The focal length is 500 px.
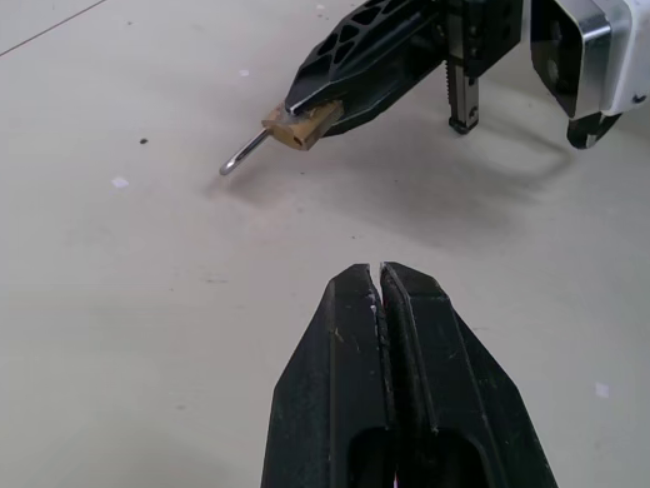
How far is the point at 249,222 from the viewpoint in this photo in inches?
7.47

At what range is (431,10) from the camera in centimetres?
17.9

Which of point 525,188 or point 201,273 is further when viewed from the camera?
point 525,188

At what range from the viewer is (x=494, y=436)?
60 mm

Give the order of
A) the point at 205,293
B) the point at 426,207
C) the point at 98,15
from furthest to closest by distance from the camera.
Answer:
the point at 98,15 > the point at 426,207 > the point at 205,293

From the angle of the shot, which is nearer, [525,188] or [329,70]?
[329,70]

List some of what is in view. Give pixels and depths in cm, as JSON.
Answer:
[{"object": "white housing", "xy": [644, 40], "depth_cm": 15.5}]

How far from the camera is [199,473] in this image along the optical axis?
0.131 metres

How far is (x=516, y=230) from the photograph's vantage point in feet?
0.680

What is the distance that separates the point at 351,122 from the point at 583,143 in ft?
0.343

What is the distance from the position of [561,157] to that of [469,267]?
0.308 feet

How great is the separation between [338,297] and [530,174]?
183 mm

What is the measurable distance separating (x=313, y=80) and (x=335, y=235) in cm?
5.8

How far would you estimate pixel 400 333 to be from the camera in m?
0.075

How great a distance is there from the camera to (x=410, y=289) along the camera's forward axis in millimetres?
80

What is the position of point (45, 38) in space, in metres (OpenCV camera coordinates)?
(-0.140, -0.103, 0.245)

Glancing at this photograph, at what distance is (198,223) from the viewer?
186 millimetres

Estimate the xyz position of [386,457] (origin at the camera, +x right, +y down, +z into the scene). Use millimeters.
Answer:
(8, 27, 62)
